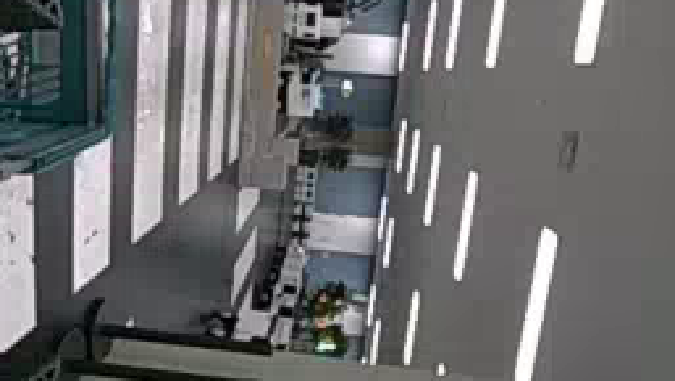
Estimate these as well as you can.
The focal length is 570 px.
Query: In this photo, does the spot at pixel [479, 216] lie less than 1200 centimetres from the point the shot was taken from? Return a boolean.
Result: true
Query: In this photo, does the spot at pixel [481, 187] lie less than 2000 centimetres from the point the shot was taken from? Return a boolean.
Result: true
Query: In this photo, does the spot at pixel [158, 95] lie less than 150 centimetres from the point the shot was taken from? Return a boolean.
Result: false
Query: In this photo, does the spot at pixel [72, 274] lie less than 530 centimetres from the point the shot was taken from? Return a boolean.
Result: true
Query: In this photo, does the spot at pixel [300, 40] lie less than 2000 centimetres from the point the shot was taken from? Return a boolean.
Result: true
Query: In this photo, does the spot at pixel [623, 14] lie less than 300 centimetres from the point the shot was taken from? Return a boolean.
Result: false
